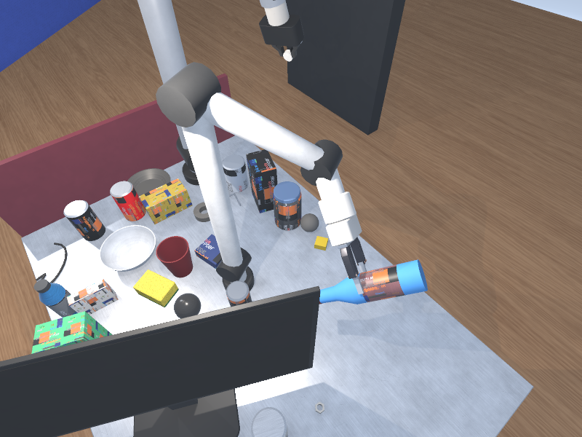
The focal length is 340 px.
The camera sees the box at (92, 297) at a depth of 864 mm.
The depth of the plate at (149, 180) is 1205 mm.
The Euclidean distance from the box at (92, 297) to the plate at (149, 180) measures 477 mm.
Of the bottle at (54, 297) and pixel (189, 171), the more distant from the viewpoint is pixel (189, 171).
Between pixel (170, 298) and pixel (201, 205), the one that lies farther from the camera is pixel (201, 205).
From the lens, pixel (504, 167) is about 2076 mm away.
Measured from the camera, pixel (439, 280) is 1611 mm away.
